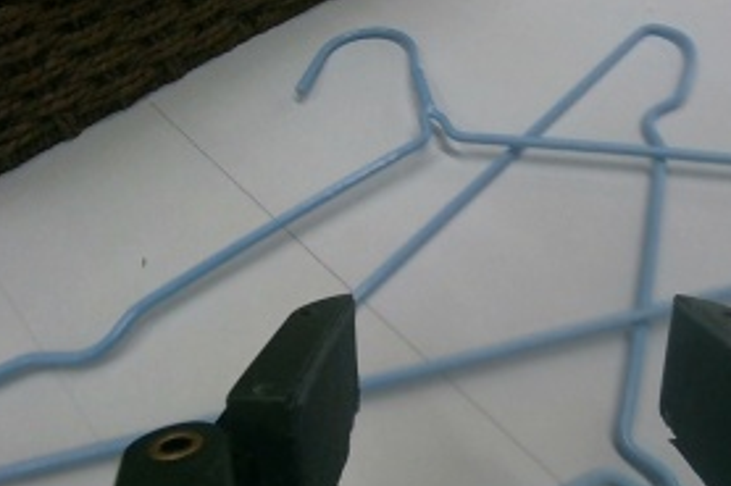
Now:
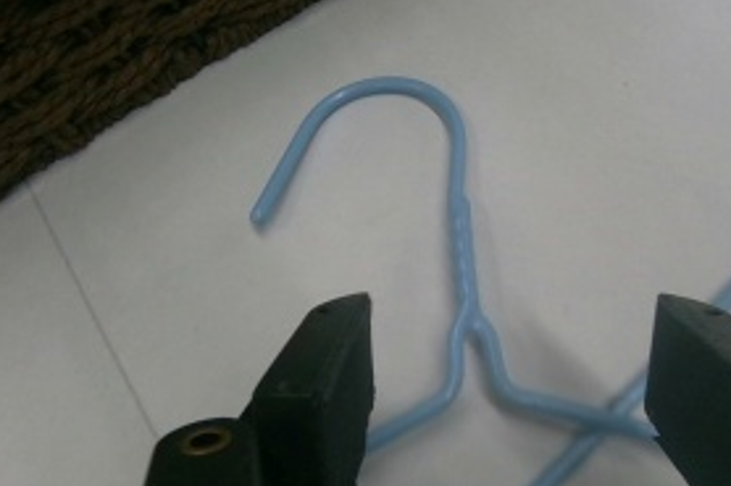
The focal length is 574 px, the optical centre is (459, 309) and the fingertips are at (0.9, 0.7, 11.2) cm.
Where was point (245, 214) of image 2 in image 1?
[290, 96]
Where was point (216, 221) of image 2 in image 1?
[272, 101]
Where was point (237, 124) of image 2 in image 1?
[278, 59]
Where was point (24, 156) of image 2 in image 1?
[150, 74]
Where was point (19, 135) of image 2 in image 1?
[152, 57]
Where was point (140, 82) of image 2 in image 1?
[219, 37]
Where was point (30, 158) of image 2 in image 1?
[152, 77]
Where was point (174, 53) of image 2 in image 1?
[238, 23]
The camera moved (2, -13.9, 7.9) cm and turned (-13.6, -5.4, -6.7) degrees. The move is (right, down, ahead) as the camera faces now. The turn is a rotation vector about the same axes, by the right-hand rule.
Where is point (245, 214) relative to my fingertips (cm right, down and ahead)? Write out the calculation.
Same point in image 1: (290, 96)
Lens distortion: small
Without the rotation = (290, 96) rotated by (13.6, 5.4, 6.7) degrees = (366, -88)
Shift in y = -88 − 214 = -302 px
Pixels from centre = -88 − 309 = -397 px
Depth = (focal length × move down − pixels from centre × move ahead) / shift = (574 × (-13.9) − (-397) × 7.9) / (-302) = (-7978.6 − (-3136.3)) / (-302) = -4842.3 / (-302) = 16.0 cm
Right of the camera = (x − centre x) × depth / focal length = (245 − 459) × 16.0 / 574 = -6.0 cm
Down from the camera = (y − centre y) × depth / focal length = (214 − 309) × 16.0 / 574 = -2.6 cm
Offset = (right, down, depth) − fingertips = (-6.0, -2.6, 16.0) − (0.9, 0.7, 11.2) = (-6.9, -3.3, 4.8) cm
Between the fingers? no
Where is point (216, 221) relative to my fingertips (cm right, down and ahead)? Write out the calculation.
Same point in image 1: (272, 101)
Lens distortion: small
Without the rotation = (272, 101) rotated by (13.6, 5.4, 6.7) degrees = (347, -83)
Shift in y = -83 − 221 = -304 px
Pixels from centre = -83 − 309 = -392 px
Depth = (focal length × move down − pixels from centre × move ahead) / shift = (574 × (-13.9) − (-392) × 7.9) / (-304) = (-7978.6 − (-3096.8)) / (-304) = -4881.8 / (-304) = 16.1 cm
Right of the camera = (x − centre x) × depth / focal length = (216 − 459) × 16.1 / 574 = -6.8 cm
Down from the camera = (y − centre y) × depth / focal length = (221 − 309) × 16.1 / 574 = -2.5 cm
Offset = (right, down, depth) − fingertips = (-6.8, -2.5, 16.1) − (0.9, 0.7, 11.2) = (-7.7, -3.2, 4.9) cm
Between the fingers? no
